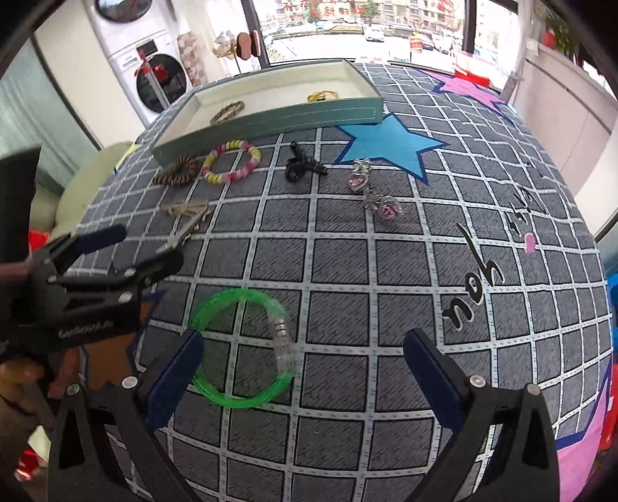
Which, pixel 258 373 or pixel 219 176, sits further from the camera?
pixel 219 176

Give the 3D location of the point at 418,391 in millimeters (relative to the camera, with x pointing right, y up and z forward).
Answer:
(67, -74, 112)

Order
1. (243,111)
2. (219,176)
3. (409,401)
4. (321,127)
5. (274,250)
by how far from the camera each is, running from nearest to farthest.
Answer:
1. (409,401)
2. (274,250)
3. (219,176)
4. (321,127)
5. (243,111)

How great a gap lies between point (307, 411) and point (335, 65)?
1.571 ft

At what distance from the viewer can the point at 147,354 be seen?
145 mm

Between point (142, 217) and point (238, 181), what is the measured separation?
12.0cm

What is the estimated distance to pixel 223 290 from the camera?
6.38 inches

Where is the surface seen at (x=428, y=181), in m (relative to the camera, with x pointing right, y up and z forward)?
(0.113, 0.074, 0.183)

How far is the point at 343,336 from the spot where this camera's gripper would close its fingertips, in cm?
2.5

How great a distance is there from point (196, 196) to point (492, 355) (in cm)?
28.5

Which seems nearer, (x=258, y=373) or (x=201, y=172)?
(x=258, y=373)

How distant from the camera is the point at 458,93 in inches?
10.83

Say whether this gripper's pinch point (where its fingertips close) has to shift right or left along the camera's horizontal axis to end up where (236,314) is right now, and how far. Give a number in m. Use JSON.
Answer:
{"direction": "left", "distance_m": 0.045}

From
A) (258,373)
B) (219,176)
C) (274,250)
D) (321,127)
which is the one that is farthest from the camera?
(321,127)

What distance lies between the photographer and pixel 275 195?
0.644ft

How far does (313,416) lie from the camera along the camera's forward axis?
0.116m

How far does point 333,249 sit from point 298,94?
28.5cm

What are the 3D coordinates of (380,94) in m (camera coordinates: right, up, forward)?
(0.088, 0.190, 0.207)

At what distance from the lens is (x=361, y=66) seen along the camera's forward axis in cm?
35.1

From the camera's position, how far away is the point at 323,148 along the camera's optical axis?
22.0 cm

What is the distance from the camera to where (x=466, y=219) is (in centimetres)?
15.8

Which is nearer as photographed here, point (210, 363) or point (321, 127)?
point (210, 363)

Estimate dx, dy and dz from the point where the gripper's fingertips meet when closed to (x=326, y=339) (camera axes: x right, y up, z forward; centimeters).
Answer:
(1.3, -0.9, 0.7)

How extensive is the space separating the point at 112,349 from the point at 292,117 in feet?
0.964

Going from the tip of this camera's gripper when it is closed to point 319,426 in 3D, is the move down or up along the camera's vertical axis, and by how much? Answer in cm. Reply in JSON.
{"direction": "down", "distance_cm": 5.6}

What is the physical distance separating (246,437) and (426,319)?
13.3 cm

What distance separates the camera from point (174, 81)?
3.827 feet
